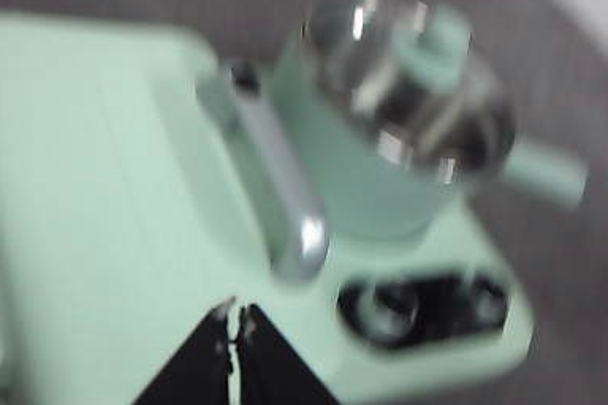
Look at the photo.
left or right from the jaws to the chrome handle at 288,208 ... Right
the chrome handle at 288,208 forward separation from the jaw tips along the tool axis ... 22.8 cm
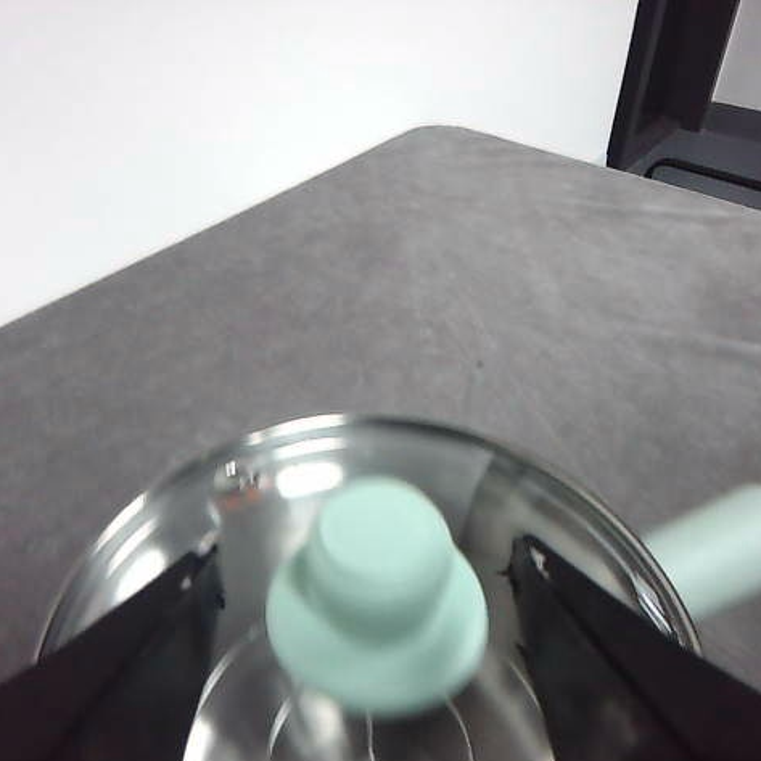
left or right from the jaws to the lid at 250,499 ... Left
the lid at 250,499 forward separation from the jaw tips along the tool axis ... 9.8 cm
